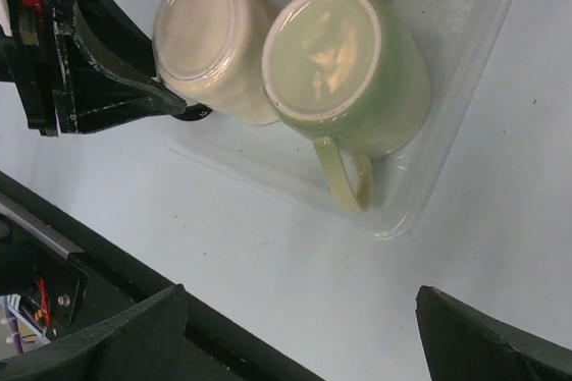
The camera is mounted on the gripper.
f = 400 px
**Tell me the sideways distance I'd have to cover to line up with the mug seen at (346, 76). No need to be exact.**
right: 2 cm

**How far is it from the fingertips to the tray seen at (455, 33)? No need to be exact.**
approximately 22 cm

**What is the remaining forward travel for the fingers to reach the mug seen at (346, 76)? No need to be exact.**
approximately 12 cm

